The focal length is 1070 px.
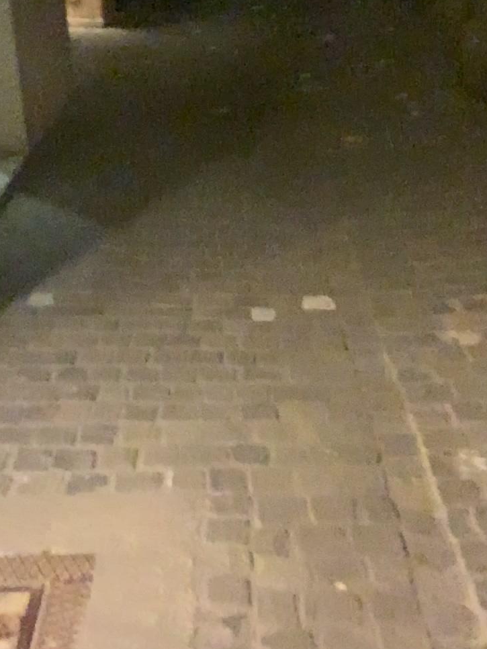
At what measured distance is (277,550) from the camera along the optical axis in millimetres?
2182

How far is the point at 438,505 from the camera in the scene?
2.33 metres

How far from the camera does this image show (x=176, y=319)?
322 cm

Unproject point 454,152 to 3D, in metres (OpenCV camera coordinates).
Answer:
(0.97, -0.79, 4.90)

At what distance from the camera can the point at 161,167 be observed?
4.70 m

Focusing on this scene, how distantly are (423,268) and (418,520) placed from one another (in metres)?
1.47

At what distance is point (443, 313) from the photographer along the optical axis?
10.7ft

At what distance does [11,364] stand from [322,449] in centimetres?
93

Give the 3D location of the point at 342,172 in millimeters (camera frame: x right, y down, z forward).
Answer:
(435, -663, 4651)

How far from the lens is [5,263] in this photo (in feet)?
11.9

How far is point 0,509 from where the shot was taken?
2308 millimetres

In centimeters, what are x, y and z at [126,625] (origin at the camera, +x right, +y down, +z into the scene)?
(-21, 54, 197)

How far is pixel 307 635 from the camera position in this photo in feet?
6.42

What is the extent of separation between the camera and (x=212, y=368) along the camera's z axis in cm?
291
